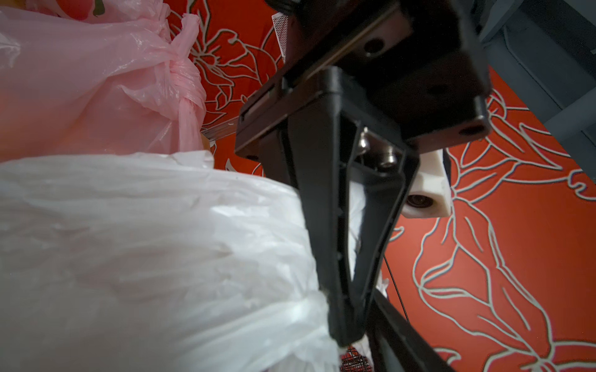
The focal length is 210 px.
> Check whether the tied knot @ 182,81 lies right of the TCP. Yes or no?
No
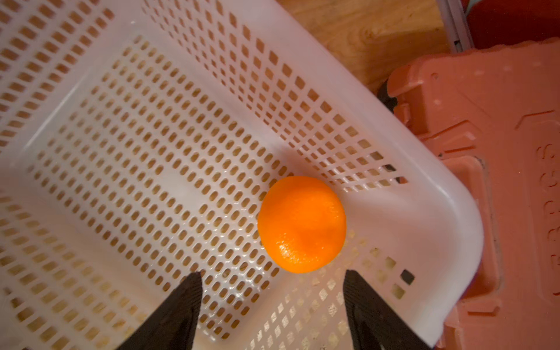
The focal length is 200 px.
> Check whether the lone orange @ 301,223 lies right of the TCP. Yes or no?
Yes
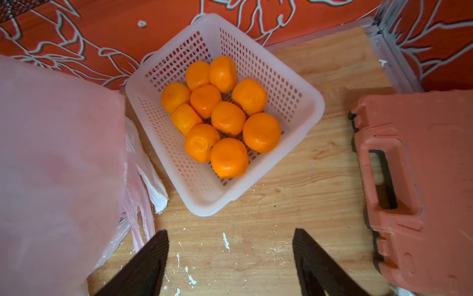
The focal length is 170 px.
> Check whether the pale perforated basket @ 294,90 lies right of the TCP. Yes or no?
Yes
